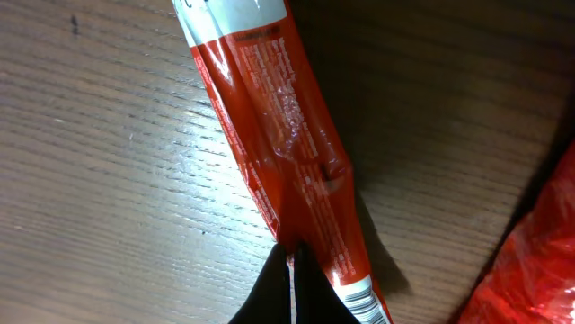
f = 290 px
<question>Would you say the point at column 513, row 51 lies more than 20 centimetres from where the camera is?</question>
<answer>no</answer>
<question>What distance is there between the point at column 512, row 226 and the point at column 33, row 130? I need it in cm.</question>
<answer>approx. 16.4 centimetres</answer>
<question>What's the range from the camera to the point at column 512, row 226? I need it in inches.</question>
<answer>approx. 3.8 inches</answer>
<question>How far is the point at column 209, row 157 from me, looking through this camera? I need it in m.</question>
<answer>approx. 0.095 metres</answer>
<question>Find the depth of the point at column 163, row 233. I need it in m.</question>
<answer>approx. 0.112 metres</answer>
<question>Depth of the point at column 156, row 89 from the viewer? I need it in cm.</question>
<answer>approx. 8.6 centimetres</answer>
